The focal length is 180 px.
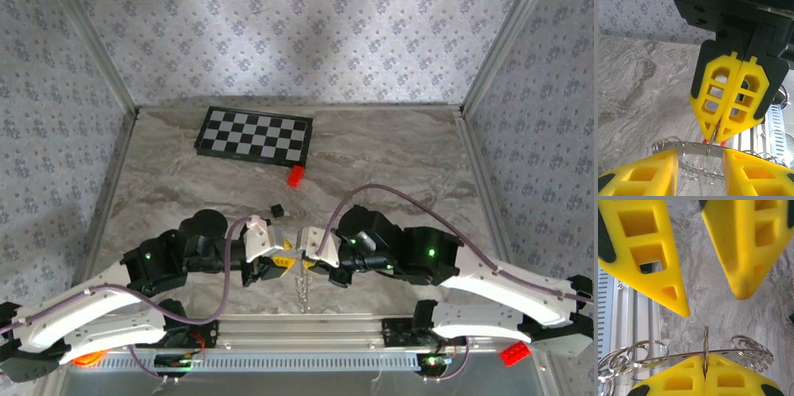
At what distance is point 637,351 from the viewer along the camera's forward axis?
0.335 meters

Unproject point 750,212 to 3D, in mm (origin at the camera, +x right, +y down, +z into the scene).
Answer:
(21, -33, 67)

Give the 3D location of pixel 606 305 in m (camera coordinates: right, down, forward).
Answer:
(-0.180, 0.014, 0.368)

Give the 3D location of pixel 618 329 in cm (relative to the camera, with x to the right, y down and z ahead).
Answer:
(-14.9, 6.0, 35.0)

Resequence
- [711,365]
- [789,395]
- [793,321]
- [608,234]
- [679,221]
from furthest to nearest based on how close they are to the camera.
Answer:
[679,221] > [793,321] > [789,395] > [711,365] > [608,234]

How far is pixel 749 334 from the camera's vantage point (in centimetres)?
36.3

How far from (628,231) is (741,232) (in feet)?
0.144

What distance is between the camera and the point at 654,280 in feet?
0.217

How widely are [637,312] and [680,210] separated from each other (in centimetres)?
30.2

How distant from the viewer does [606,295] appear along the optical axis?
37.6 centimetres

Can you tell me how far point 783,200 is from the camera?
0.069 metres

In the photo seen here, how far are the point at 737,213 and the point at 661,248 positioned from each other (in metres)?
0.033

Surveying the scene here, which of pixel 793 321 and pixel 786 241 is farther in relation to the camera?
pixel 793 321

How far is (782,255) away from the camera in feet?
1.485

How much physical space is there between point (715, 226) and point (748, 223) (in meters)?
0.031

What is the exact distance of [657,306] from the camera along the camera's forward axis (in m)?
0.373

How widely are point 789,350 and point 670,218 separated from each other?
16.70 inches

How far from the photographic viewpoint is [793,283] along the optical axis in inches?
16.55

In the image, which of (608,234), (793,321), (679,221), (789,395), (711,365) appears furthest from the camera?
(679,221)

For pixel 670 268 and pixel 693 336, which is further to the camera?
pixel 693 336

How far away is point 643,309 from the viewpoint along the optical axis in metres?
0.368

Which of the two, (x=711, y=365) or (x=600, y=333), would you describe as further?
(x=600, y=333)

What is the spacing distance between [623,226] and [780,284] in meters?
0.419
